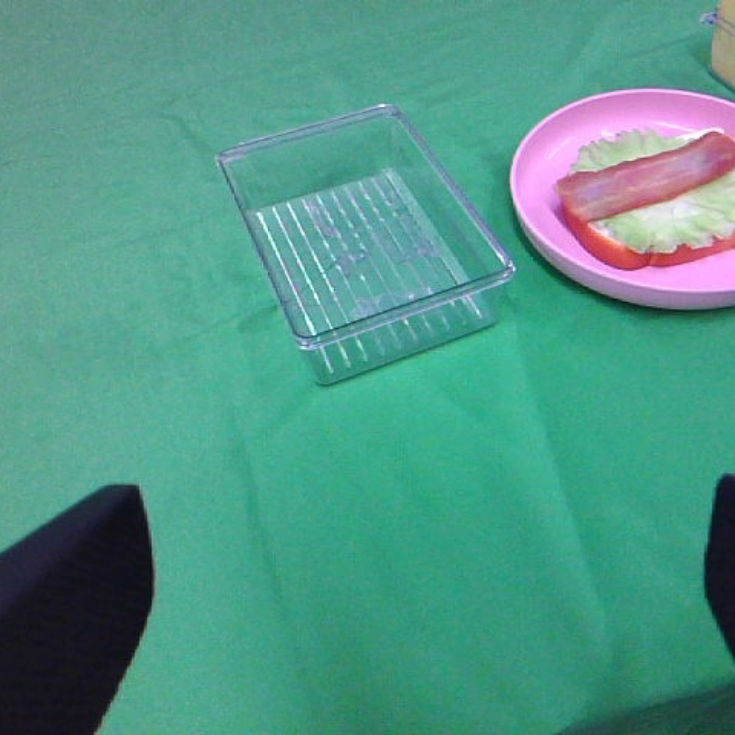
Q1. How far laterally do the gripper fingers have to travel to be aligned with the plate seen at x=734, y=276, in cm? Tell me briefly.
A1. For the plate seen at x=734, y=276: 19.9 centimeters right.

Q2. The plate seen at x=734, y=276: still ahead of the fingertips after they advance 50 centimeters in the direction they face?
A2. No.

